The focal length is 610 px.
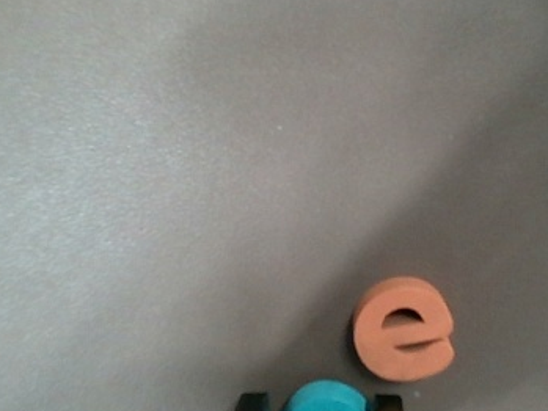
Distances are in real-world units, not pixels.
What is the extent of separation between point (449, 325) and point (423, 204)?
3.1 centimetres

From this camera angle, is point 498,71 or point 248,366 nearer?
point 498,71

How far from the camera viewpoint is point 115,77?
0.151 metres

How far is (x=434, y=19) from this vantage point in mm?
141

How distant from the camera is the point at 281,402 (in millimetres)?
164

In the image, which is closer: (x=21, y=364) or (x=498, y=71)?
(x=498, y=71)

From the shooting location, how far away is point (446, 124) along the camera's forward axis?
0.479ft

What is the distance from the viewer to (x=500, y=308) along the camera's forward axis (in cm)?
15.4

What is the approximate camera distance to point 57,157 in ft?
0.512

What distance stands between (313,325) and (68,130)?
0.253 ft

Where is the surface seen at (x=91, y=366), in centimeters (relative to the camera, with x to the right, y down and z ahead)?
(-4.7, 4.2, 16.6)

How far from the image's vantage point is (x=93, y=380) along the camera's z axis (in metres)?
0.167

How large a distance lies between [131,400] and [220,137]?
0.244ft

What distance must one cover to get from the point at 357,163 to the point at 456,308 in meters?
0.046

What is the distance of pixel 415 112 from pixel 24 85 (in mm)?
93

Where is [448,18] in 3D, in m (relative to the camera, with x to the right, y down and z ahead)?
(0.041, -0.045, 0.141)

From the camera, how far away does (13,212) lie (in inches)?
6.28

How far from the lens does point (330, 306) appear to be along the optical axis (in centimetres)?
15.7

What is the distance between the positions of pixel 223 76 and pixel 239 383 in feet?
0.261

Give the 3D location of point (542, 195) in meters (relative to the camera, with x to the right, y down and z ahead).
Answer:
(0.068, -0.003, 0.147)
